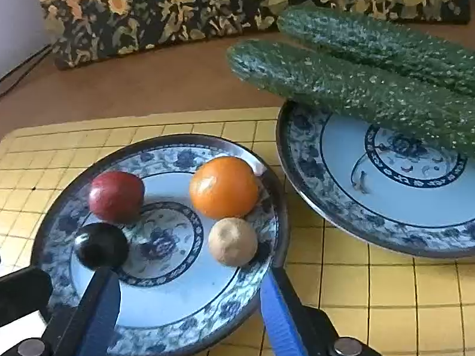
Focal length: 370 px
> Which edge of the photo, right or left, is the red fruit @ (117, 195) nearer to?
Left.
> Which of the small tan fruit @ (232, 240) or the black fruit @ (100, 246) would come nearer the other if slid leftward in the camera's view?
The small tan fruit.
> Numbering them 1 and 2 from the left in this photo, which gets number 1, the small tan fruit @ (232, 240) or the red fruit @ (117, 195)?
The red fruit.
